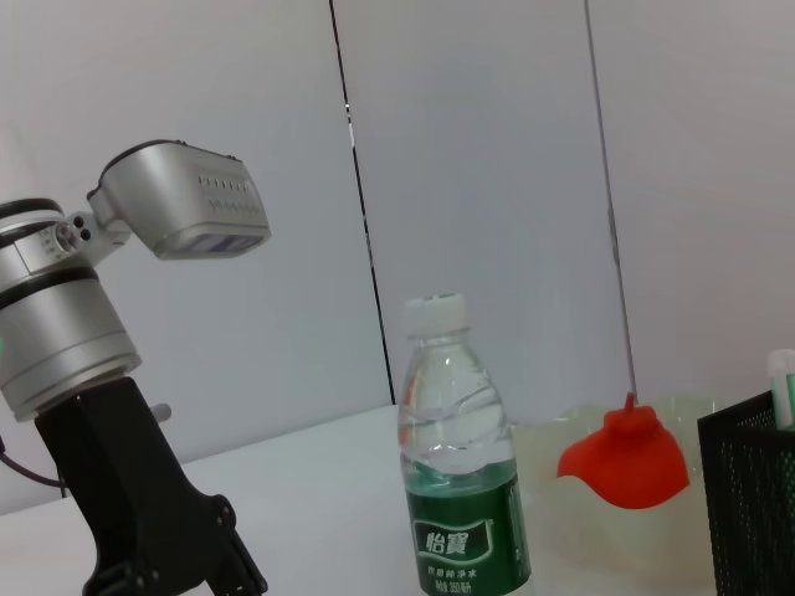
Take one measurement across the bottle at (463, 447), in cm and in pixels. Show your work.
Physical size ≈ 5.7 cm
Opposite edges: (401, 457), (510, 441)
Size in pixels = √((510 − 401)² + (457 − 441)²) = 110 px
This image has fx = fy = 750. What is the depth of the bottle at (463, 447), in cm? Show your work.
Depth = focal length × physical size / size in pixels = 750 × 5.7 / 110 = 38.9 cm
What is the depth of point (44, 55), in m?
0.785
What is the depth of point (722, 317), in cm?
58.3
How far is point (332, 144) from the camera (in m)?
0.955
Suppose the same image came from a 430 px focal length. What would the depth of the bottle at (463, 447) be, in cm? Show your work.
Depth = focal length × physical size / size in pixels = 430 × 5.7 / 110 = 22.3 cm
